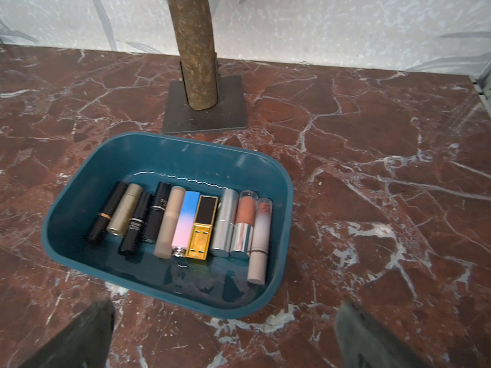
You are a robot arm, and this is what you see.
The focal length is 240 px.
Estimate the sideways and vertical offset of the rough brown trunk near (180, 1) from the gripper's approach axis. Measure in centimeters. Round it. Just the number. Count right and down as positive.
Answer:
(-6, -14)
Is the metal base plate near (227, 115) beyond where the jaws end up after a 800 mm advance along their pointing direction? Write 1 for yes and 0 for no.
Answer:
0
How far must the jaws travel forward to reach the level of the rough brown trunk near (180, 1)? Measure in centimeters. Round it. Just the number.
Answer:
29
